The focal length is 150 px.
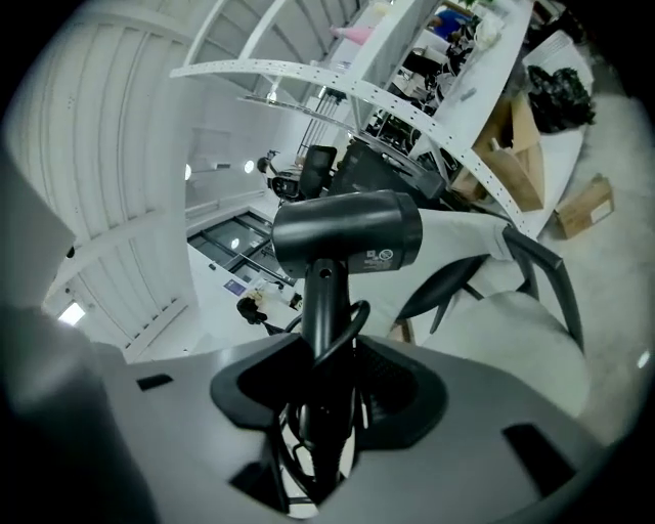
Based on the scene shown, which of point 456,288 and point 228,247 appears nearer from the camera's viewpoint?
point 456,288

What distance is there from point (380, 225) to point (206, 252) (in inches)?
200.08

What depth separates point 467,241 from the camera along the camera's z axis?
0.234 metres

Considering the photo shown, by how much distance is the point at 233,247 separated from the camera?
437.3 centimetres

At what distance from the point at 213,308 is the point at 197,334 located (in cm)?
58.9

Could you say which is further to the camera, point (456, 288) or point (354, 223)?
point (456, 288)

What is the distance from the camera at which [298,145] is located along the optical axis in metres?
5.361

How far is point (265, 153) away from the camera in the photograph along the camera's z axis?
18.006 feet

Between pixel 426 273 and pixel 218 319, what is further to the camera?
pixel 218 319

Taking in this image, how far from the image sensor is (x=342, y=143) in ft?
16.779

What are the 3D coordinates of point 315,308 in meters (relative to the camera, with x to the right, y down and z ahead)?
(-0.008, 0.035, 0.102)

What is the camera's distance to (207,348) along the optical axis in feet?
5.522

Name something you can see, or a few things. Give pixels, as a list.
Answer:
- cord (360,319)

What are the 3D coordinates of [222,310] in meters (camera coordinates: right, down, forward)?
(-2.045, 1.025, 2.571)

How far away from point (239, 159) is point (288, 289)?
4954 mm

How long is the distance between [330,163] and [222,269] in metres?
3.598

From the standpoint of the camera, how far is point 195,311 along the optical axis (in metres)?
2.280

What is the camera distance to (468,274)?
411 mm
